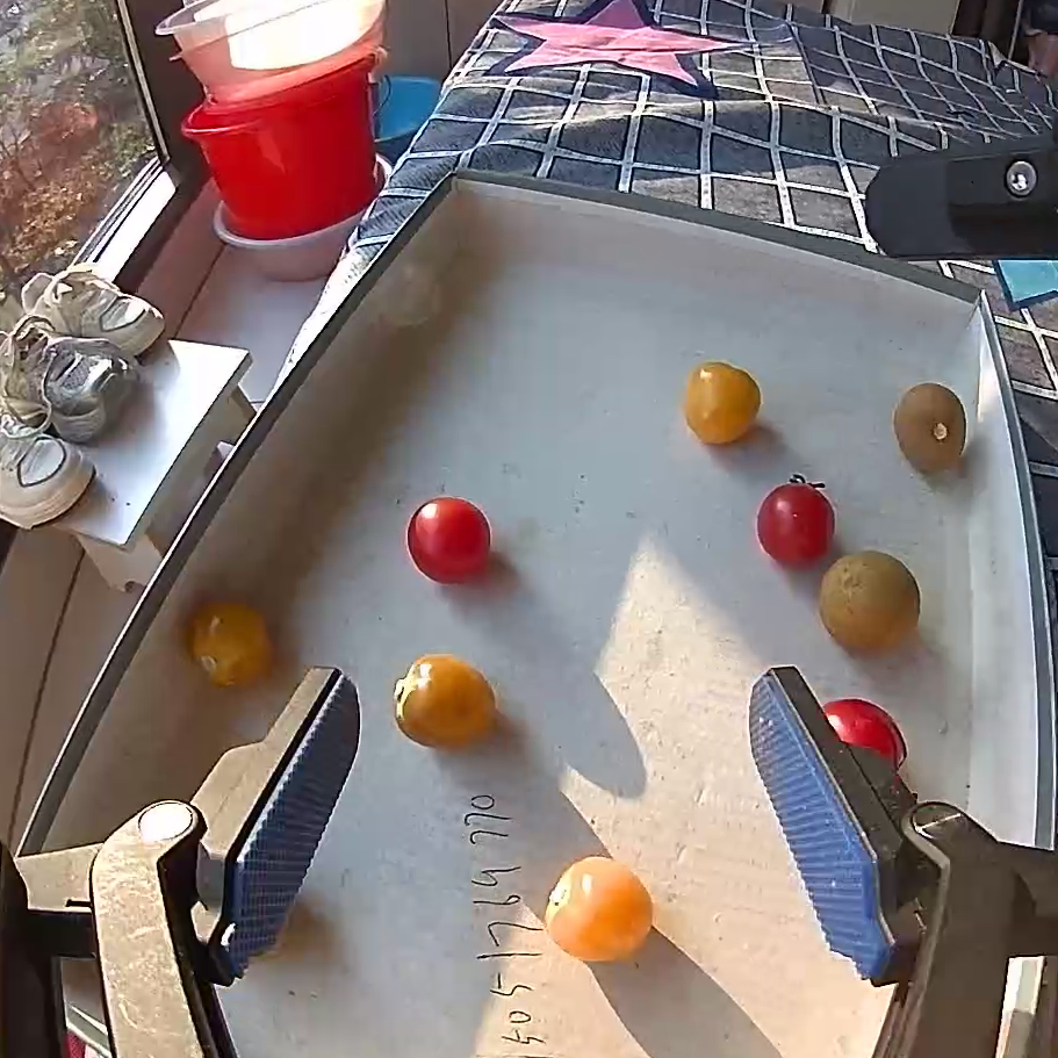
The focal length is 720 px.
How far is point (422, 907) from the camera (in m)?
0.14
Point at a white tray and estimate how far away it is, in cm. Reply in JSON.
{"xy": [510, 361], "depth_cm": 23.8}
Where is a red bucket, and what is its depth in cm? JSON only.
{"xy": [290, 156], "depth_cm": 98.7}
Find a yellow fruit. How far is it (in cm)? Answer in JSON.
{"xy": [722, 397], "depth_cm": 20.4}
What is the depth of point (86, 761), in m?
0.13
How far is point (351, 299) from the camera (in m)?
0.21
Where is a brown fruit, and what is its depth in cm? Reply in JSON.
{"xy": [865, 602], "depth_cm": 16.1}
